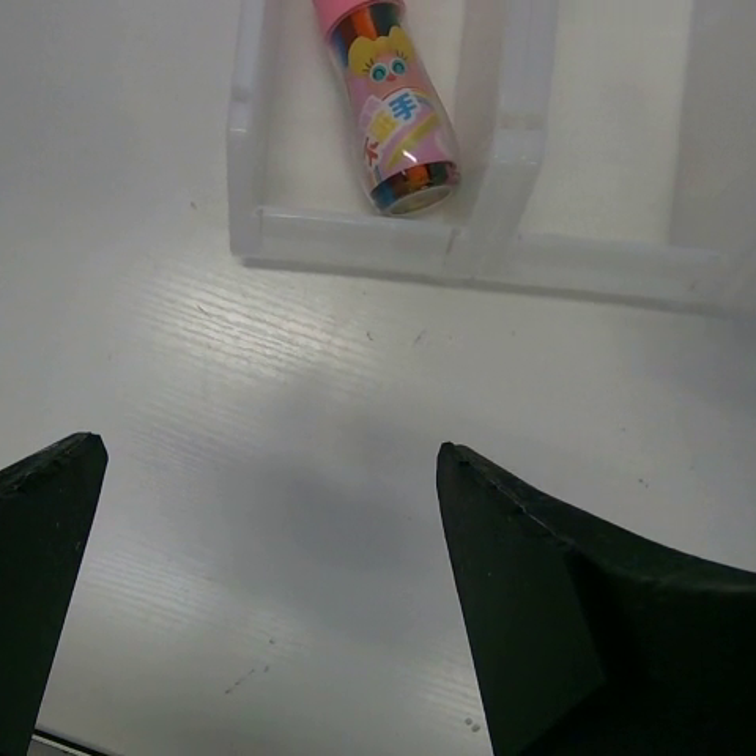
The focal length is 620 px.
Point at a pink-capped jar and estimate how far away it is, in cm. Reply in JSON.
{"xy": [408, 153], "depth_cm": 28.2}
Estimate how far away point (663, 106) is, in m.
0.325
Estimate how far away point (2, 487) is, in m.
0.106
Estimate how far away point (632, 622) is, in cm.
6.5
